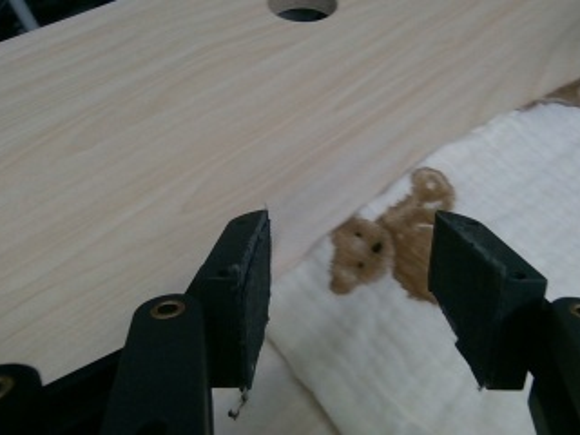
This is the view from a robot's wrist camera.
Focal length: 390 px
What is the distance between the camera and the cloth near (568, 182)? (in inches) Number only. 7.4
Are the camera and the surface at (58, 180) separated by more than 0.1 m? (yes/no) yes
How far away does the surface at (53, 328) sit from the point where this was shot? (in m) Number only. 0.155
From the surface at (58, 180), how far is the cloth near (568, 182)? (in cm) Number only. 24.9
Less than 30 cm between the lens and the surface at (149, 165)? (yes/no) yes
